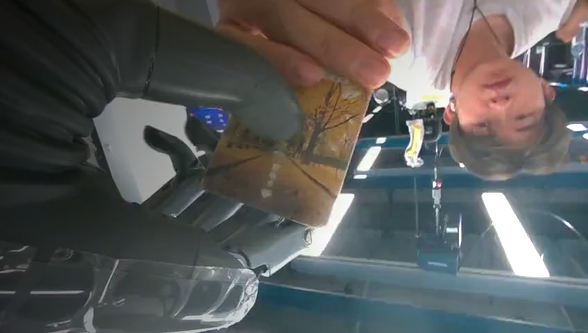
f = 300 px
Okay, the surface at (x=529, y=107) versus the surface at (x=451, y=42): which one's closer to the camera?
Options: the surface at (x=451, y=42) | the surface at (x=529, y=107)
the surface at (x=529, y=107)
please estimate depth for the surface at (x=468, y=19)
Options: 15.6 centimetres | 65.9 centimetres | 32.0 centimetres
65.9 centimetres
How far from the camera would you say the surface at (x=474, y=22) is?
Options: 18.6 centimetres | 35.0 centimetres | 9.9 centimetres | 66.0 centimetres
66.0 centimetres
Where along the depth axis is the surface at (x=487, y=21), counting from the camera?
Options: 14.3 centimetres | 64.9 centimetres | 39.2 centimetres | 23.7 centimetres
64.9 centimetres
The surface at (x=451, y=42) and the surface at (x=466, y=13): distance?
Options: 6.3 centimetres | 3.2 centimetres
6.3 centimetres
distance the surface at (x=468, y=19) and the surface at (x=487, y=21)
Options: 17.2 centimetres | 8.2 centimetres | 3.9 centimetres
3.9 centimetres
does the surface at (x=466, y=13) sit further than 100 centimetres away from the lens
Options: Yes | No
No
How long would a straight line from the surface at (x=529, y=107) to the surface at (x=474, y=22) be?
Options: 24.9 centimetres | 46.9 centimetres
24.9 centimetres
